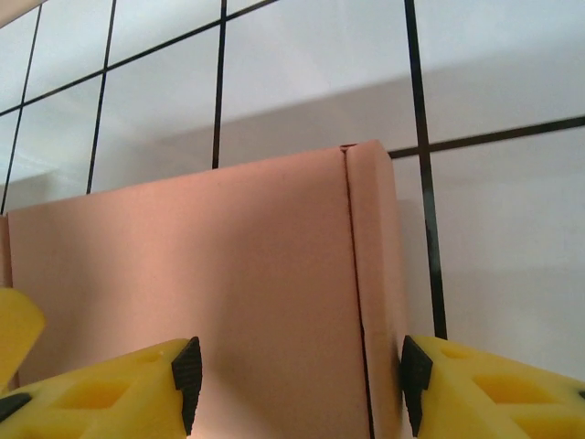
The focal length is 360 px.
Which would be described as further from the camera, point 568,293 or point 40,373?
point 40,373

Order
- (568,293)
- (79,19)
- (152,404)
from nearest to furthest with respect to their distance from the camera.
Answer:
(152,404)
(568,293)
(79,19)

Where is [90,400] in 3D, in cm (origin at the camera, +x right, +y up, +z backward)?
(-3.9, -3.4, -7.0)

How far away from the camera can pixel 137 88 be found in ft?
0.74

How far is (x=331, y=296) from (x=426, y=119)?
89mm

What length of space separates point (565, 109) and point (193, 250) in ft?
0.43

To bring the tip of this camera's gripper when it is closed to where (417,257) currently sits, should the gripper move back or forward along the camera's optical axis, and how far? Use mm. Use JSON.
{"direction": "forward", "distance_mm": 38}

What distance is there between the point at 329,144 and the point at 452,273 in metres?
0.07

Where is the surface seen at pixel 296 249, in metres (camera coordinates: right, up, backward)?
(0.001, -0.007, -0.093)

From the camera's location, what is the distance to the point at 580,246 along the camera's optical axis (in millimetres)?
110

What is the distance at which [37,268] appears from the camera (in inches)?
5.42

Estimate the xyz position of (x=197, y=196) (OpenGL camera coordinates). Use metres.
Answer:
(-0.028, 0.008, -0.108)

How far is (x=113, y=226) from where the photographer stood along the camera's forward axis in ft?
0.40

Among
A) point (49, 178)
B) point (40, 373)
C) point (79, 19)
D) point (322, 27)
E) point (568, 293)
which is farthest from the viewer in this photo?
point (79, 19)

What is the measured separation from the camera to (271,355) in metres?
0.10

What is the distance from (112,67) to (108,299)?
0.621 ft

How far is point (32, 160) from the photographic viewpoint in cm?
26.4

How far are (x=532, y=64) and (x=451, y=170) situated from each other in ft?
0.15

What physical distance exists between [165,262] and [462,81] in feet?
0.41

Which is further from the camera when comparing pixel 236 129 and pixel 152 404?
pixel 236 129

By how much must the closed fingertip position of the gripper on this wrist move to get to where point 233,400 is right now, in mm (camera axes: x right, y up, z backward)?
(-18, -14, -6)

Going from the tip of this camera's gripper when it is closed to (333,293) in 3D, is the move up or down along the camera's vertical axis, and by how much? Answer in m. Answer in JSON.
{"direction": "up", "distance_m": 0.017}

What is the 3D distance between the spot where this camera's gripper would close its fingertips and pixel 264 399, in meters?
0.02

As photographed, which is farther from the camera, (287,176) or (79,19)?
(79,19)

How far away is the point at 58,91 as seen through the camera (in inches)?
10.55

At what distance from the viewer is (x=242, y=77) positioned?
0.616ft

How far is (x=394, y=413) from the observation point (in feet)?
0.28
